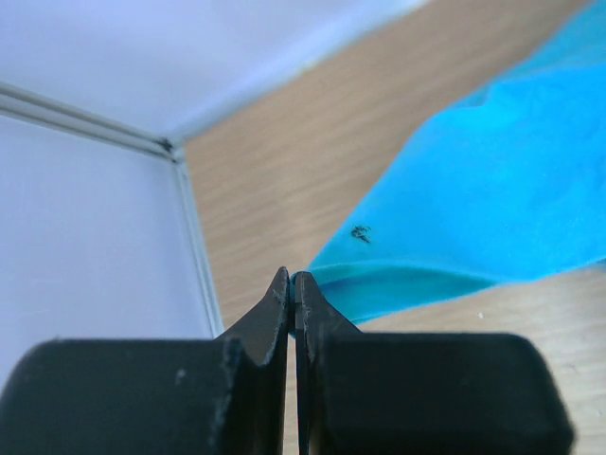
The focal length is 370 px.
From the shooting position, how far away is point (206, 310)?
634 mm

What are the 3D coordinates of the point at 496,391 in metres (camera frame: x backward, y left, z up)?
(-0.031, -0.016, -0.014)

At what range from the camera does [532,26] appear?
16.02 inches

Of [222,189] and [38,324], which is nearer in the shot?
[38,324]

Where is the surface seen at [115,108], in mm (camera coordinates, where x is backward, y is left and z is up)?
(-571, 293, 187)

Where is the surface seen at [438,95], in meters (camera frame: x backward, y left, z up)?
(-0.450, -0.164, 0.163)

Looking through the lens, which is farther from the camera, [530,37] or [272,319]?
[530,37]

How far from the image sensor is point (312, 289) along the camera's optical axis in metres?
0.118

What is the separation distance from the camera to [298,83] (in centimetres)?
54.2

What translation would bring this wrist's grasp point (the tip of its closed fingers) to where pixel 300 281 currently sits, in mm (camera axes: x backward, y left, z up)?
(22, -2, 1)

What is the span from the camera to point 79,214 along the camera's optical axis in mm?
516

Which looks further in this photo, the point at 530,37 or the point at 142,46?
the point at 142,46

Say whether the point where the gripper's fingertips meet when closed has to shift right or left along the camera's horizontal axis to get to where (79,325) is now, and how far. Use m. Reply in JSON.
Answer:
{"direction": "left", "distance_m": 0.282}

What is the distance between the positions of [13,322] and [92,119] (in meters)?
0.314

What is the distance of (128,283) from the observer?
0.550 m

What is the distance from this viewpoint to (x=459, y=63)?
440 millimetres

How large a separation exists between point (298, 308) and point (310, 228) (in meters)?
0.420

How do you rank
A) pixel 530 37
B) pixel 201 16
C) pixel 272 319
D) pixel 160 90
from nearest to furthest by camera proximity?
1. pixel 272 319
2. pixel 530 37
3. pixel 201 16
4. pixel 160 90

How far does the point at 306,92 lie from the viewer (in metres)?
0.535

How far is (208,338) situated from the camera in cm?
63.4

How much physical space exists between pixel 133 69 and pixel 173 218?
10.22 inches

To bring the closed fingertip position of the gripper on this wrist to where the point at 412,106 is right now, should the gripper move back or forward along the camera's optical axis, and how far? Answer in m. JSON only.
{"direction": "forward", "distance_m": 0.314}

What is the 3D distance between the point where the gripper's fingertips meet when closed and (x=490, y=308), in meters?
0.345

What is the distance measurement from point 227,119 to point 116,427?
61.2 cm

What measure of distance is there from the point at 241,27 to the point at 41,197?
341 mm

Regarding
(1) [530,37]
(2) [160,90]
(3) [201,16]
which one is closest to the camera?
(1) [530,37]
